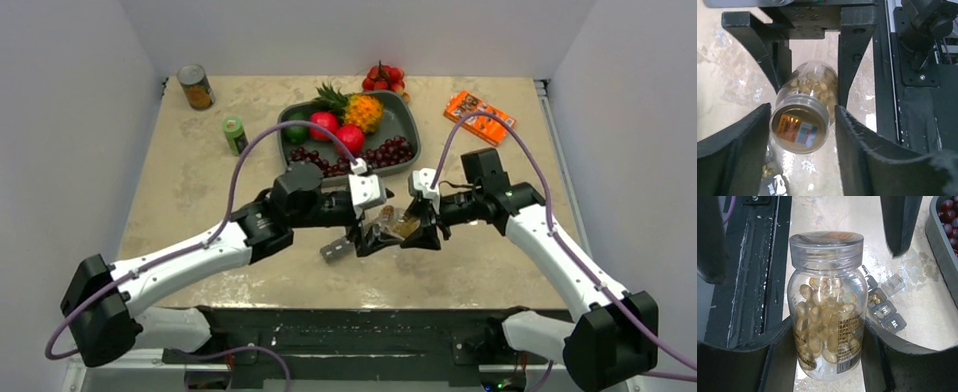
Q: From the wrist camera view, how far is the lid at <800, 125> from the fingertips?
A: 14 millimetres
